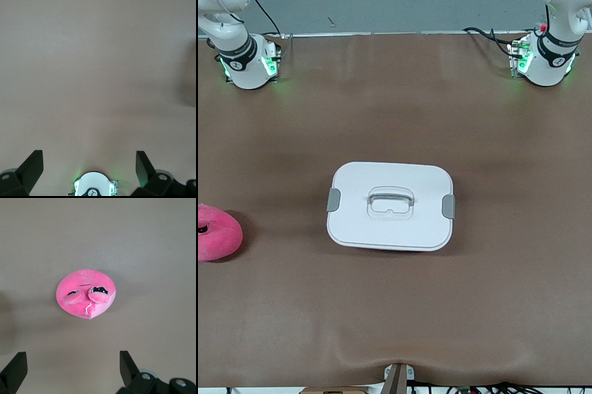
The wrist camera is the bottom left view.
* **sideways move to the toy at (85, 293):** right: 1.9 centimeters
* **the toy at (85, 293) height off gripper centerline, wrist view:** up: 3.5 centimeters
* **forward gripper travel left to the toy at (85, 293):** 28.3 centimeters
